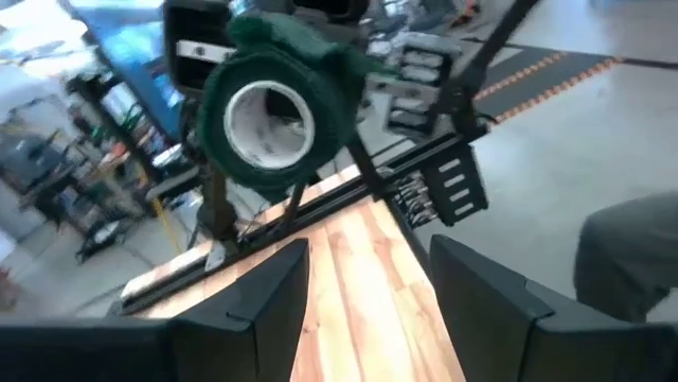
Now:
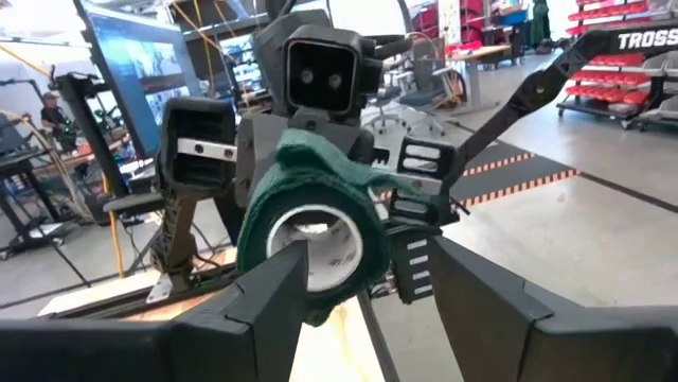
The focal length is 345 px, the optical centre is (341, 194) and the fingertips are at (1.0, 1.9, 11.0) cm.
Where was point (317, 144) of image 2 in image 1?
[280, 21]
